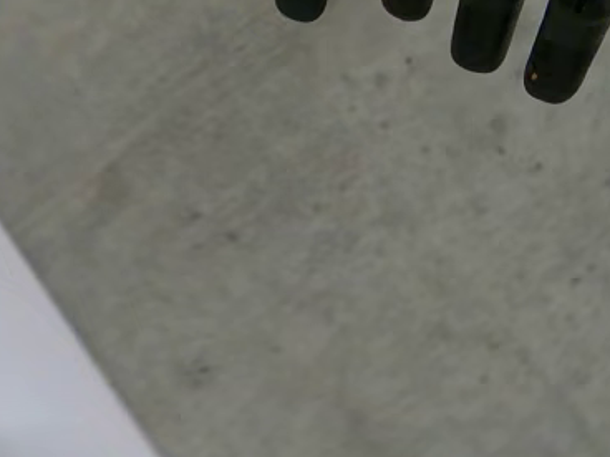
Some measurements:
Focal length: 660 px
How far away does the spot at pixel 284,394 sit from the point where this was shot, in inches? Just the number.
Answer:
21.8
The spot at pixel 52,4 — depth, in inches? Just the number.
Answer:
24.5
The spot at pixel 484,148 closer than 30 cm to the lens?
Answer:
No
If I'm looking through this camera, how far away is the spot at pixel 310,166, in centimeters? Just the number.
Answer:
56.9
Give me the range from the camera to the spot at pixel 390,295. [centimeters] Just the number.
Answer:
54.8
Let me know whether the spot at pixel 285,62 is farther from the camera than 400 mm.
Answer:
Yes
